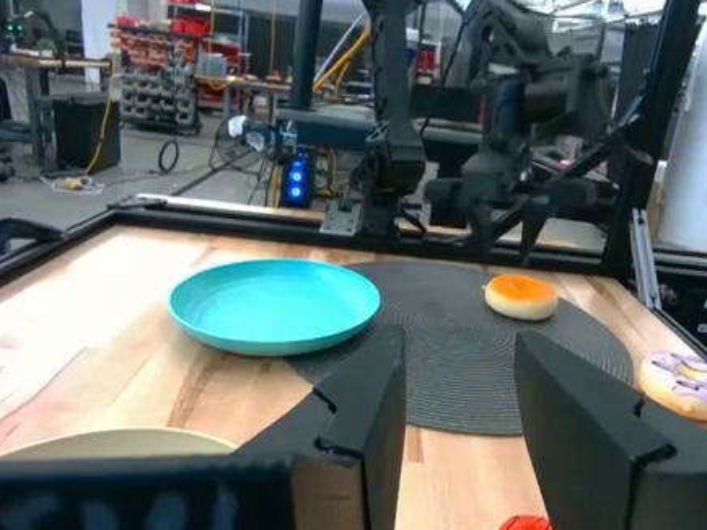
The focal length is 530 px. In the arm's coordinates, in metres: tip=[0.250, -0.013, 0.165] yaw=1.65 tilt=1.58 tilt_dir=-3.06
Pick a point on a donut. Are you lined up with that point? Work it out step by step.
Donut: pixel (685, 384)
Spot straight below the gripper: below the image
Error right in the image ~ 0.223 m
Error up in the image ~ 0.270 m
Image right, in the arm's axes = (cos(yaw), sin(yaw)) = (cos(1.65), sin(1.65)) = (-0.079, 0.997)
Image up, in the arm's axes = (-sin(yaw), cos(yaw)) = (-0.997, -0.079)
Move = error right * image right + error up * image up = 0.223 * (-0.079, 0.997) + 0.270 * (-0.997, -0.079) = (-0.287, 0.201) m
New position = tip + move = (0.250, -0.013) + (-0.287, 0.201) = (-0.037, 0.188) m
Distance to move = sqrt((-0.287)**2 + 0.201**2) = 0.350 m
Lined up (within 0.02 m)? 0.350 >= 0.02, so no
